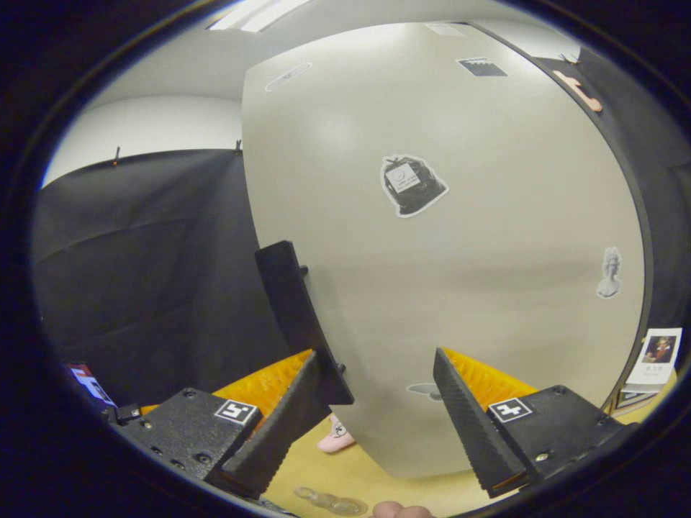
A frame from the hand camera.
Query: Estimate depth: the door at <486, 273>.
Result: 19.1 cm
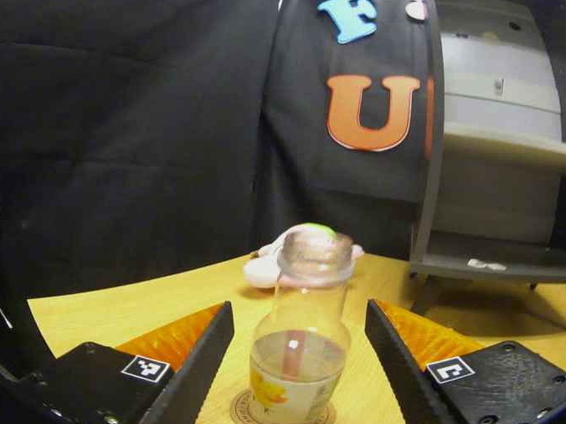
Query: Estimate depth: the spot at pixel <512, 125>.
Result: 40.0 cm
